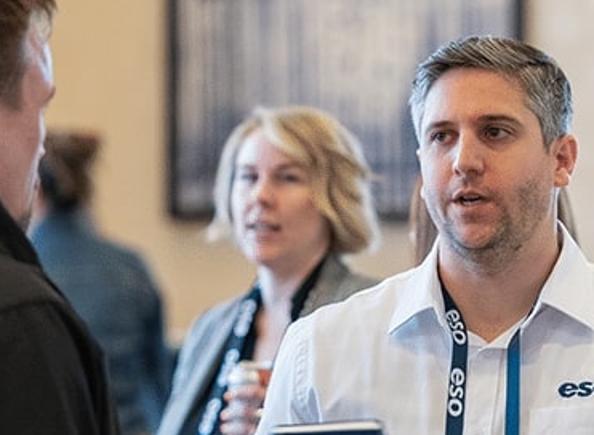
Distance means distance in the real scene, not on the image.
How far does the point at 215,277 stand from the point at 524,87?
7567 mm

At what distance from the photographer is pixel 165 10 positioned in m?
12.4

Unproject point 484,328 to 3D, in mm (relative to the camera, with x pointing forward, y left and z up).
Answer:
(4563, -272, -162)

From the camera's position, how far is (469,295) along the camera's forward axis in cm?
461

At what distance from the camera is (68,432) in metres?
3.44

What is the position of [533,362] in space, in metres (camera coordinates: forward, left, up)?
(4.47, -0.34, -0.21)

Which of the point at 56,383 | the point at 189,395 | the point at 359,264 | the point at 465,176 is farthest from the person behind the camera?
the point at 359,264

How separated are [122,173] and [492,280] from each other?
7879mm

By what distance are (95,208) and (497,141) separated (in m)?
7.78

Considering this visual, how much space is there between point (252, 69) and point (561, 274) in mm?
7626

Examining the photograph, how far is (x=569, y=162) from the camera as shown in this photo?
4.81 meters

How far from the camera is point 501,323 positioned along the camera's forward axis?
179 inches

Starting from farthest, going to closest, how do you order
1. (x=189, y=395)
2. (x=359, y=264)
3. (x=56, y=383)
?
1. (x=359, y=264)
2. (x=189, y=395)
3. (x=56, y=383)

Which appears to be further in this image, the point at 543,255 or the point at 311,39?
the point at 311,39

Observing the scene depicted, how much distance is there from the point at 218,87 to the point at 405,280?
7.45 m

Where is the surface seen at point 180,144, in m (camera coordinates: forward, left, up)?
(12.27, 0.46, 0.29)

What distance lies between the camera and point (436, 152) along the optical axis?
466cm

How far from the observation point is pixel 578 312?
445cm

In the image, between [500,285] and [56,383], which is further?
[500,285]

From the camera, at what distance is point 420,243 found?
18.9ft

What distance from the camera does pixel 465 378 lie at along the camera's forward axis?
448 centimetres

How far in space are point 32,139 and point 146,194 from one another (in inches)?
332

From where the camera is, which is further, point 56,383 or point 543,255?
point 543,255
